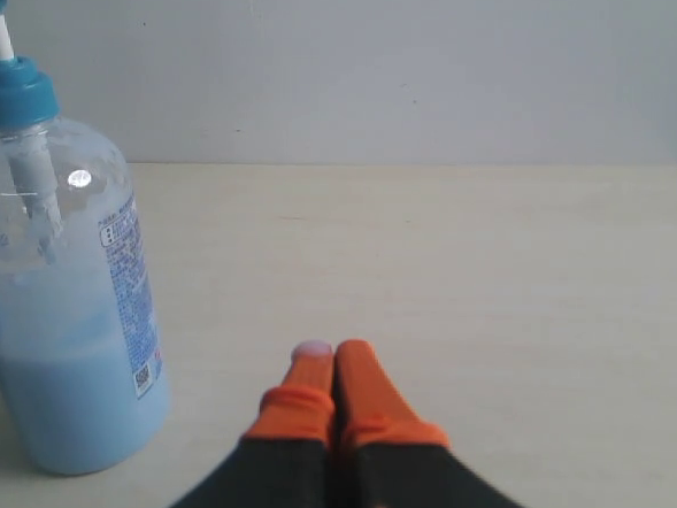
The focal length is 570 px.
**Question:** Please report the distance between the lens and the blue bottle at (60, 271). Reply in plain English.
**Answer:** In this image, the depth of the blue bottle at (60, 271) is roughly 258 millimetres.

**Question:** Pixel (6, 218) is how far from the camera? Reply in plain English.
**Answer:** By my estimate, pixel (6, 218) is 247 millimetres from the camera.

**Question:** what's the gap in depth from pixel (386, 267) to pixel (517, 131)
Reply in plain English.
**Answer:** With pixel (386, 267) set to zero depth, pixel (517, 131) sits at 168 millimetres.

